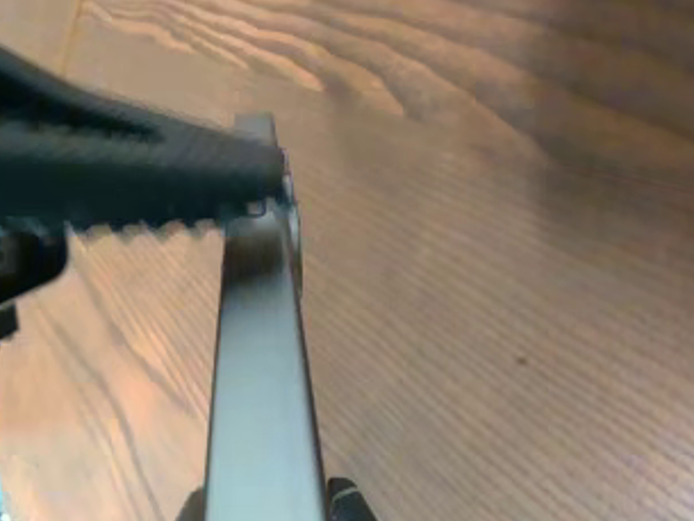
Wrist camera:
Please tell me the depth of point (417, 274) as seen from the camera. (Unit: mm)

Point (417, 274) sits about 272 mm away.

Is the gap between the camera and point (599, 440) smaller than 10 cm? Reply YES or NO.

NO

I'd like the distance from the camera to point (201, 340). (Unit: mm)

Somewhere near 396 mm.

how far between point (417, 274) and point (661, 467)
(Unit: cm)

About 10.5 cm.

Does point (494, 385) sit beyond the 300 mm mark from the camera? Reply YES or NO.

NO

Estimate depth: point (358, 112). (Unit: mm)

Roughly 316 mm from the viewpoint.

